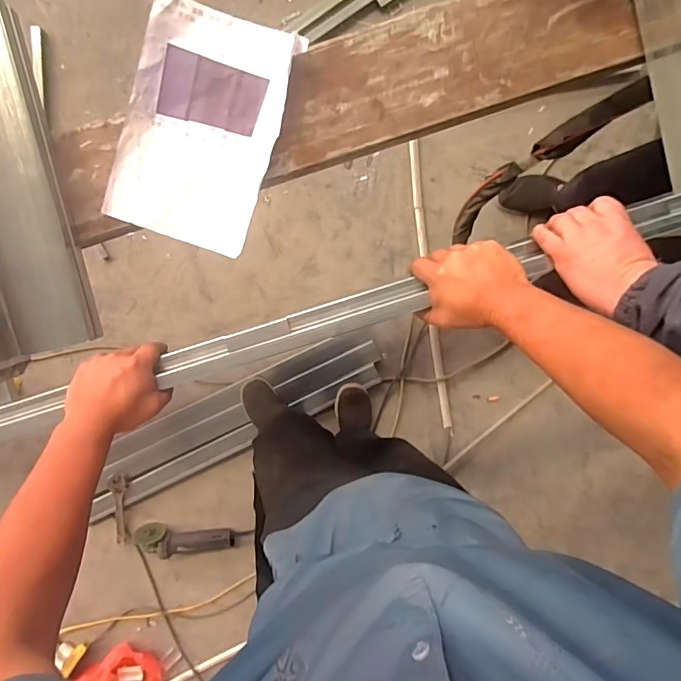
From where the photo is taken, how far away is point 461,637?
271 mm

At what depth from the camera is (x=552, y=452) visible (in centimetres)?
157.1

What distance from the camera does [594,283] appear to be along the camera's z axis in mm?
528

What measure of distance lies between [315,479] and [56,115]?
1.30m

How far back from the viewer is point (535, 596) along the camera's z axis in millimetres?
290

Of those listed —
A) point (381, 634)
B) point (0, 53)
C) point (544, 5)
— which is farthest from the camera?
point (544, 5)

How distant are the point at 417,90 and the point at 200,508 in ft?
4.41

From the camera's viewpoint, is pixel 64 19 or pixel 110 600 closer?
pixel 64 19

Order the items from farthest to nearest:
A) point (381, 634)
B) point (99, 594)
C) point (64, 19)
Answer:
1. point (99, 594)
2. point (64, 19)
3. point (381, 634)

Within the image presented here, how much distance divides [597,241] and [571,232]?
32 mm

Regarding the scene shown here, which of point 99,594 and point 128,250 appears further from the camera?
point 99,594

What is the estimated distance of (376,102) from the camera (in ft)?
2.01

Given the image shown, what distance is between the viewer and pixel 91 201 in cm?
59.3

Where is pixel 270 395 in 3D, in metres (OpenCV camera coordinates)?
(-0.221, 0.165, 1.349)

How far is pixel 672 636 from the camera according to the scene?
0.25 m

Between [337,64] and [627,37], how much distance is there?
0.39 metres

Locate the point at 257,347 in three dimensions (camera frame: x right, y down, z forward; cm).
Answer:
(-10.6, 0.9, 55.3)

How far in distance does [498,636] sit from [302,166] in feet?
1.81

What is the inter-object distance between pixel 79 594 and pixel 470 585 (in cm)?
169.3

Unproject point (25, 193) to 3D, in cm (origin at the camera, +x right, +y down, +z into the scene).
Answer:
(-41.7, -19.3, 54.5)

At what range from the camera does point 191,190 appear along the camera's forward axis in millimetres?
603

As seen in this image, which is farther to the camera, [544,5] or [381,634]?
[544,5]

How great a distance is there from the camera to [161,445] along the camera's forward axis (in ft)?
4.51
